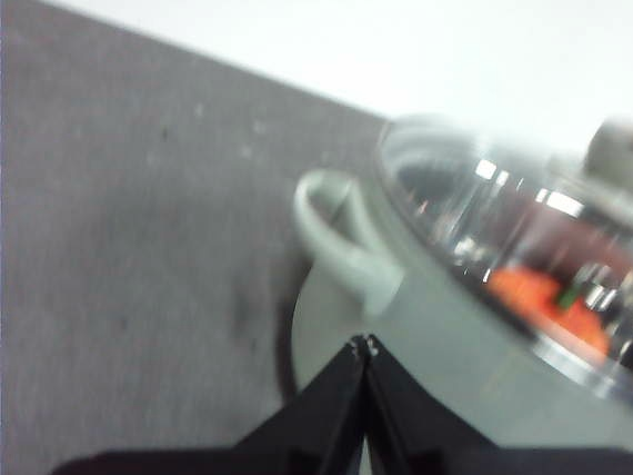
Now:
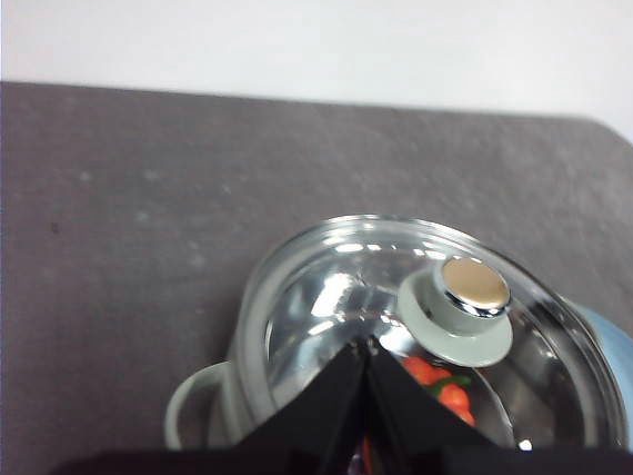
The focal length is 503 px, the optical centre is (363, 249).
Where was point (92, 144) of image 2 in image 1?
[209, 91]
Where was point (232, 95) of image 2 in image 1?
[336, 97]
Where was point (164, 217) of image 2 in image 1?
[266, 156]
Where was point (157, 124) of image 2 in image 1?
[267, 95]
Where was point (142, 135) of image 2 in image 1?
[254, 98]
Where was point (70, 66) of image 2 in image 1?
[202, 32]
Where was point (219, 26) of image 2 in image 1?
[342, 27]
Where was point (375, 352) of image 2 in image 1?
on the gripper
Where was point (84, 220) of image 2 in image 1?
[193, 136]
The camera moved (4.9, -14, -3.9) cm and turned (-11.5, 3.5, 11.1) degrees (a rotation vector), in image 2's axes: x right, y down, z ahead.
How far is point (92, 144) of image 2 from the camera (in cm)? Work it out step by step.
Match in image 1: (209, 91)
Lens distortion: small
Without the rotation = (209, 91) rotated by (11.5, -3.5, -11.1) degrees = (119, 7)
Parallax in y = 7 - 144 = -137 px
Pixels from centre = 7 - 249 = -242 px
Depth = (focal length × move down - pixels from centre × move ahead) / parallax = (503 × (-14) - (-242) × (-3.9)) / (-137) = (-7042 - 943.8) / (-137) = -7985.8 / (-137) = 58.3 cm
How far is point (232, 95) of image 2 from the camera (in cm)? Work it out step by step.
Match in image 1: (336, 97)
Lens distortion: small
Without the rotation = (336, 97) rotated by (11.5, -3.5, -11.1) degrees = (260, -11)
Parallax in y = -11 - 95 = -106 px
Pixels from centre = -11 - 249 = -260 px
Depth = (focal length × move down - pixels from centre × move ahead) / parallax = (503 × (-14) - (-260) × (-3.9)) / (-106) = (-7042 - 1014) / (-106) = -8056 / (-106) = 76.0 cm
